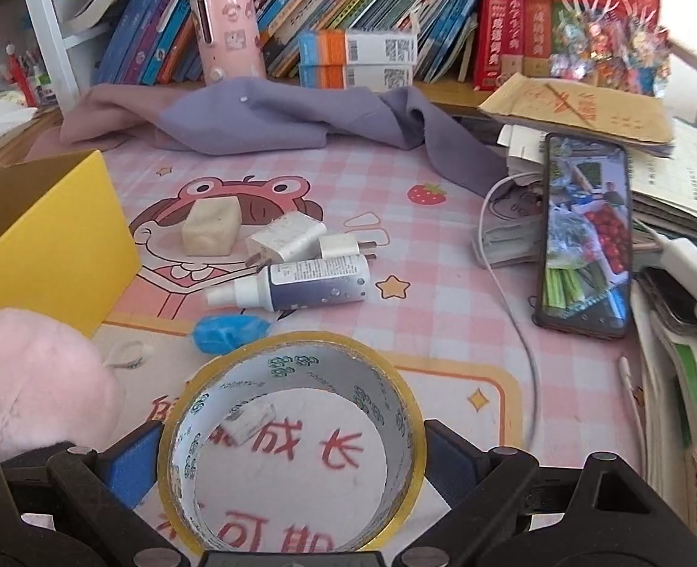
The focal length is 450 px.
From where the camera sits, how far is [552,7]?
495 mm

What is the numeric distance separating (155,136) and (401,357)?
448 mm

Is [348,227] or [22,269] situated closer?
[22,269]

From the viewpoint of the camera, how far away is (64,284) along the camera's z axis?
274 millimetres

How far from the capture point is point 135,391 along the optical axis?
275mm

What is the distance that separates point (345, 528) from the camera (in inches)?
8.33

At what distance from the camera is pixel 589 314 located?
0.974ft

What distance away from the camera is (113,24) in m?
0.614

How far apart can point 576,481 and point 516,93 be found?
418 mm

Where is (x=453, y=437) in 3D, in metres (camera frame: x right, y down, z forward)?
(0.030, 0.041, 0.118)

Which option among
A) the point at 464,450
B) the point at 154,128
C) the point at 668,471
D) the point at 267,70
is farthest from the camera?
the point at 267,70

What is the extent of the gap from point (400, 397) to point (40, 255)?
249 millimetres

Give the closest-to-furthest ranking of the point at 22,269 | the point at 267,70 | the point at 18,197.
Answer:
the point at 22,269 → the point at 18,197 → the point at 267,70

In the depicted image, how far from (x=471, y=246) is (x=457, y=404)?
0.157 m

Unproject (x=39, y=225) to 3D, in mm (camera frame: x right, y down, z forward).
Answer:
(-197, -41, 244)

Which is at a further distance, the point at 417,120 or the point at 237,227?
the point at 417,120

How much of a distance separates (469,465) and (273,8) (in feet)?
2.044

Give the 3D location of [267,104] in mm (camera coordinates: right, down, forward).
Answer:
(-89, -211, 499)

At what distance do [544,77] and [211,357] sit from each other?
573mm

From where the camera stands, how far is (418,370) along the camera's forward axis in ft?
0.941

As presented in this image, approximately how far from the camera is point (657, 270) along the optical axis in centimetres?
30.6

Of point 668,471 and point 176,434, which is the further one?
point 668,471

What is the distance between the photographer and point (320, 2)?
540 mm
